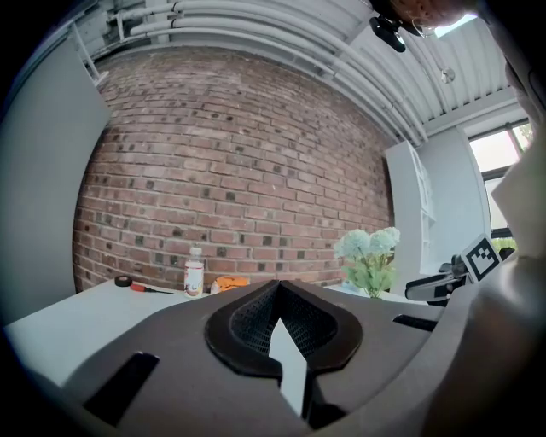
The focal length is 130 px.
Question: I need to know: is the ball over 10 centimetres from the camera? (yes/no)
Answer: No ball in view, so I can't say.

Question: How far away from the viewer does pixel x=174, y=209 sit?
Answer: 43.9 centimetres.

